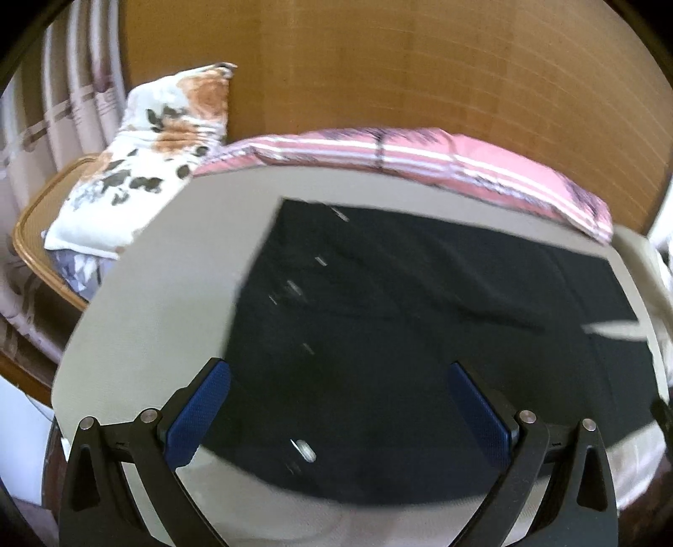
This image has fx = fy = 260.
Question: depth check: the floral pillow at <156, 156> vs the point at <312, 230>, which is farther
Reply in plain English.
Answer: Farther: the floral pillow at <156, 156>

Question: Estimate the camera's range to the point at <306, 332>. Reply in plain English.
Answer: Around 0.240 m.

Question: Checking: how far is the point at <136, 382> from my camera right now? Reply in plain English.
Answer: The point at <136, 382> sits about 0.217 m away.

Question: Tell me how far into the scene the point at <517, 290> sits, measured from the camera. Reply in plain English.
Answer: About 0.294 m.

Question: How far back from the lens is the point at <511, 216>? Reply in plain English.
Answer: About 0.427 m.

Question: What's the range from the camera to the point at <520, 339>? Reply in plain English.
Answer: The depth is 0.243 m.

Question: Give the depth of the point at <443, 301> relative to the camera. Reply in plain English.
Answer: Roughly 0.262 m.

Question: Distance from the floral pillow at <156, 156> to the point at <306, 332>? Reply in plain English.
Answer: It comes to 0.644 m.

